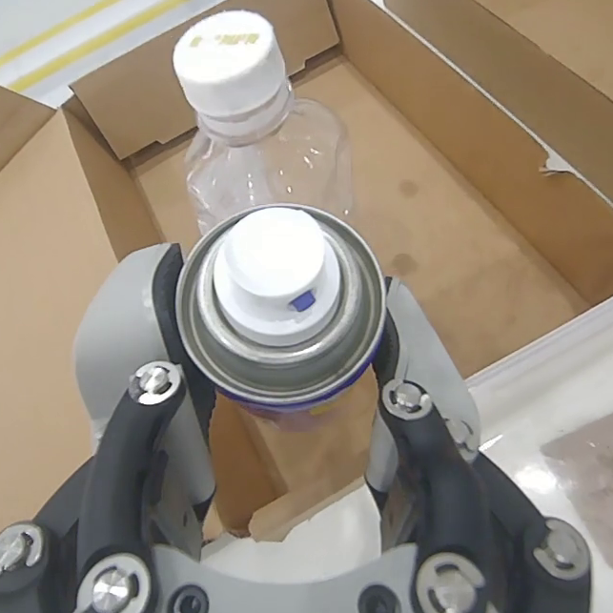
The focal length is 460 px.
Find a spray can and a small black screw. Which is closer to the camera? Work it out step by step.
Spray can: at (281, 291), depth ≈ 8.4 cm
Small black screw: at (379, 605), depth ≈ 6.0 cm
Compare the depths: 6.0 < 8.4
Answer: small black screw
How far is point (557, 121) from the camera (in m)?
0.273
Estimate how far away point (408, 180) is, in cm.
30.8
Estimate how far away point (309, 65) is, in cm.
37.5
